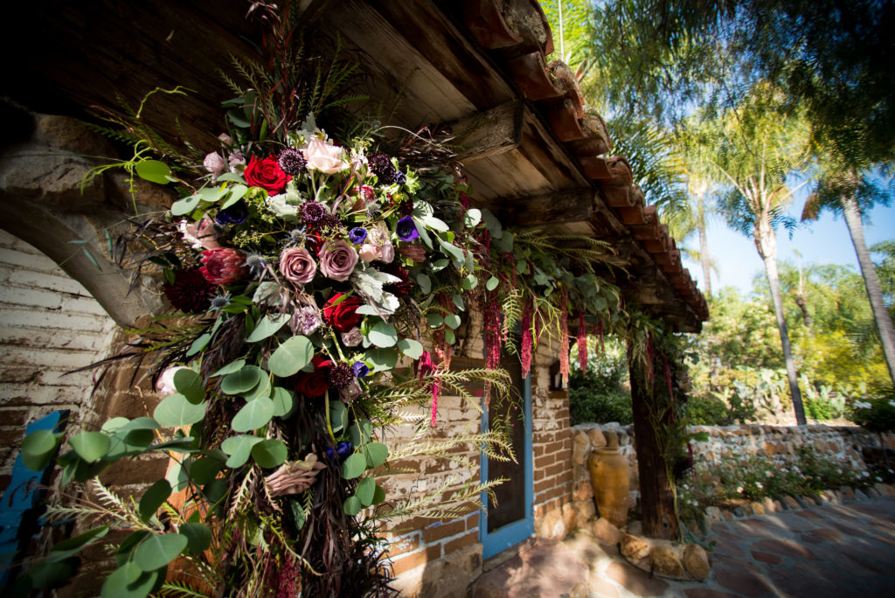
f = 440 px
Estimate the physical length of the terracotta urn near 610,482 from the picture. -> around 0.97 m
teleop here, will the wooden support post near 649,464 fit between the pads at 0.49 m open? True or false? -> true
Would a 0.9 m slot accommodate the terracotta urn near 610,482 widthwise? True or false? -> true
At what distance from the camera does the wooden support post near 649,464 appear? -> around 4.49 m
